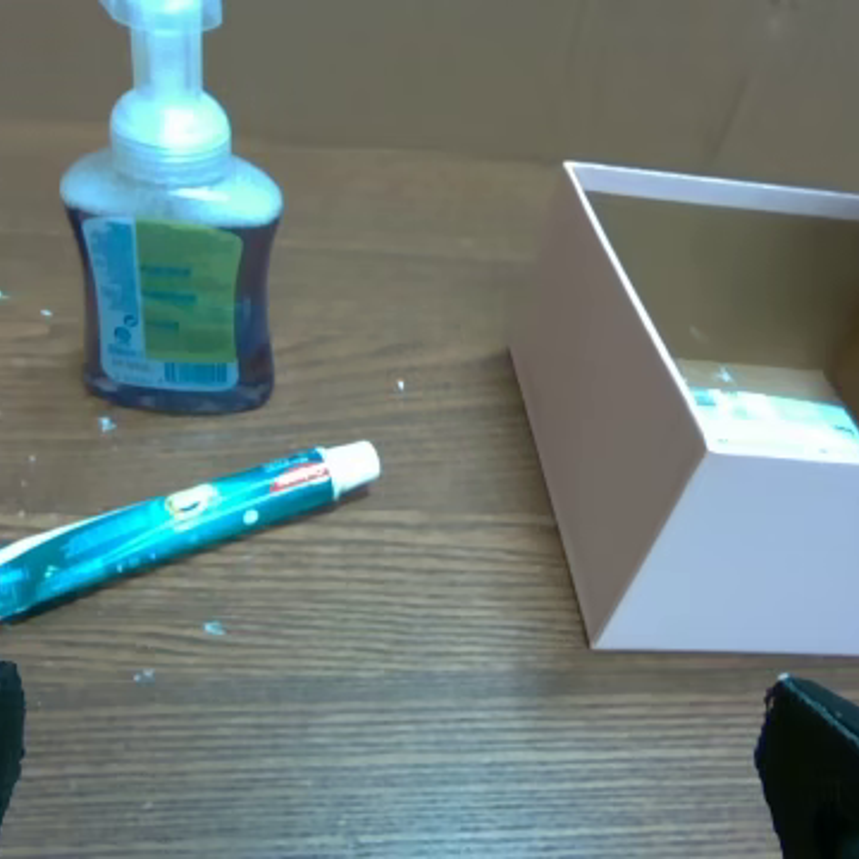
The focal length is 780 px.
How far does the teal toothpaste tube at column 46, row 569 sit from the gripper fingertips?
(A) 0.428m
(B) 0.204m
(C) 0.898m
Answer: B
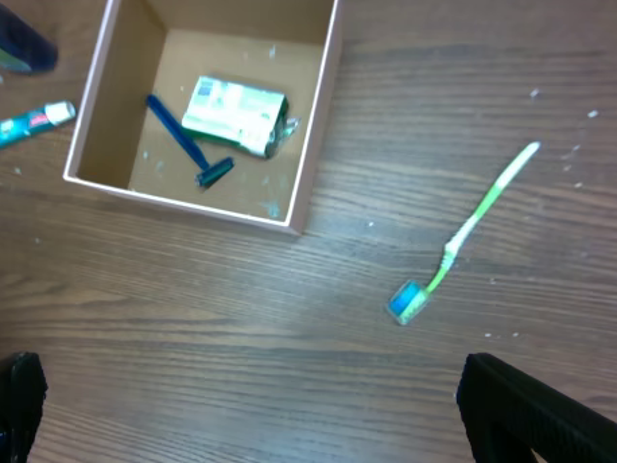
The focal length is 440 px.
How far does the green toothbrush at column 411, row 299 sit from the gripper fingertips?
(A) 0.315m
(B) 0.904m
(C) 0.636m
(D) 0.448m
Answer: A
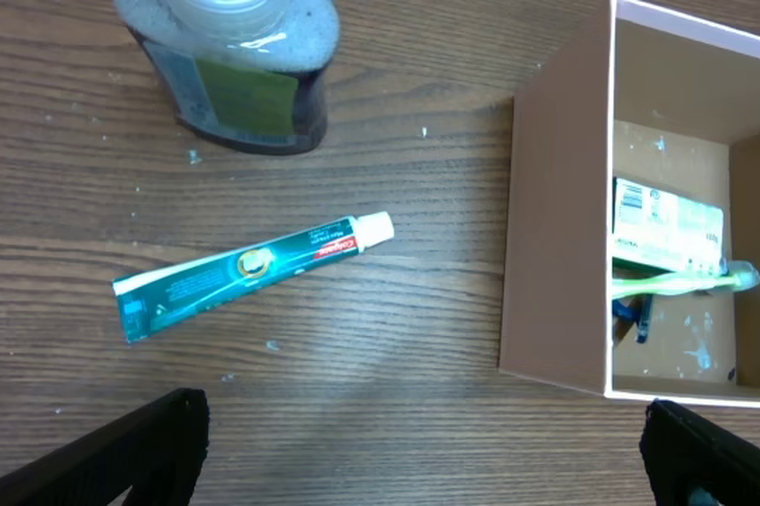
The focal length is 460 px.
How far does the teal toothpaste tube at column 169, row 294 sit from the gripper fingertips?
(A) 0.120m
(B) 0.187m
Answer: B
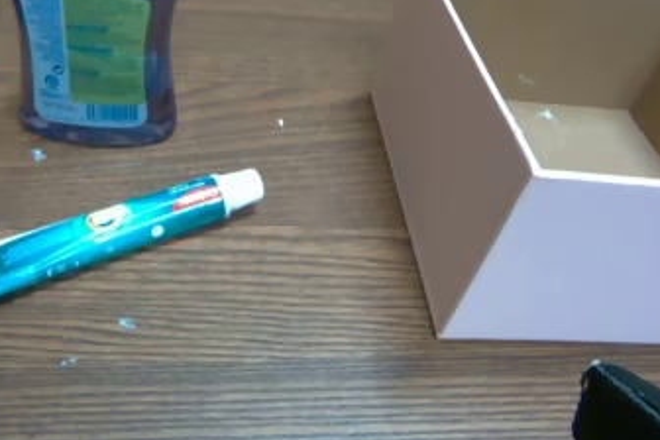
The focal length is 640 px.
How far does the teal toothpaste tube at column 16, row 264 sit from the gripper fingertips?
(A) 0.200m
(B) 0.094m
Answer: A
